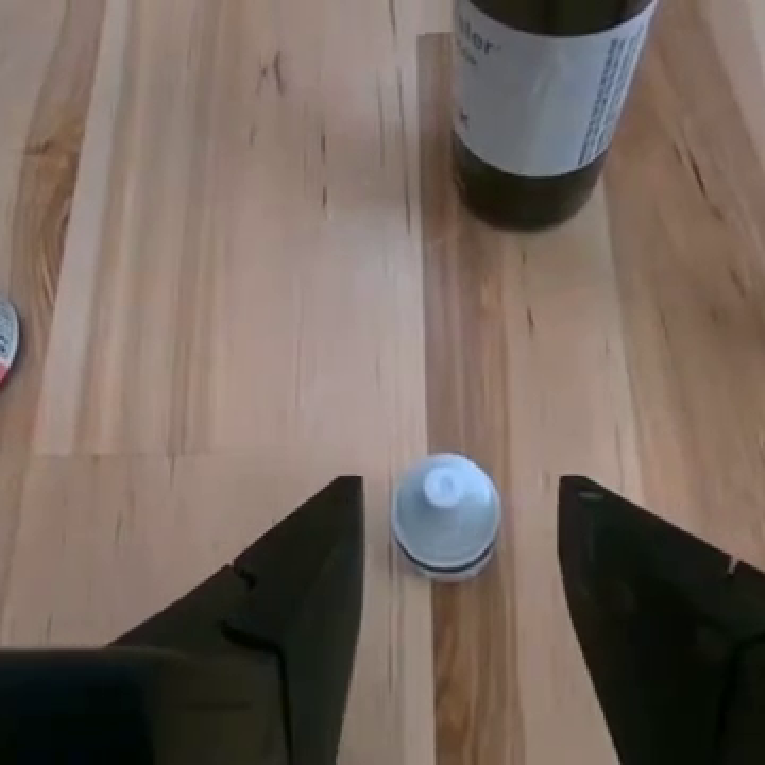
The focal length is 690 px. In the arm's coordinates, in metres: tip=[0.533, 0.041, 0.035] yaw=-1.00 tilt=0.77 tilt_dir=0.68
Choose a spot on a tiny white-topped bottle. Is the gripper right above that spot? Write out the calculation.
Tiny white-topped bottle: pixel (443, 517)
Where the gripper would land: (467, 502)
Gap right in the picture ≈ -0.004 m
Gap up in the picture ≈ -0.005 m
Picture right, in the arm's axes = (cos(yaw), sin(yaw)) = (cos(-1.00), sin(-1.00)) = (0.540, -0.841)
Picture up, in the arm's axes = (-sin(yaw), cos(yaw)) = (0.841, 0.540)
Move = gap right × picture right + gap up × picture up = -0.004 × (0.540, -0.841) + (-0.005) × (0.841, 0.540) = (-0.006, 0.001) m
Target = tip + move = (0.533, 0.041) + (-0.006, 0.001) = (0.527, 0.042) m
Distance to move = √((-0.006)² + 0.001²) = 0.006 m
Lined up (within 0.02 m)? 0.006 < 0.02, so yes
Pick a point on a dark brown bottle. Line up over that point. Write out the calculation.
Dark brown bottle: pixel (547, 107)
Where the gripper would land: (467, 502)
Gap right in the picture ≈ 0.016 m
Gap up in the picture ≈ 0.068 m
Picture right, in the arm's axes = (cos(yaw), sin(yaw)) = (cos(-1.00), sin(-1.00)) = (0.540, -0.841)
Picture up, in the arm's axes = (-sin(yaw), cos(yaw)) = (0.841, 0.540)
Move = gap right × picture right + gap up × picture up = 0.016 × (0.540, -0.841) + 0.068 × (0.841, 0.540) = (0.066, 0.023) m
Target = tip + move = (0.533, 0.041) + (0.066, 0.023) = (0.599, 0.064) m
Distance to move = √(0.066² + 0.023²) = 0.070 m
Lined up before moving (within 0.02 m)? 0.070 ≥ 0.02, so no
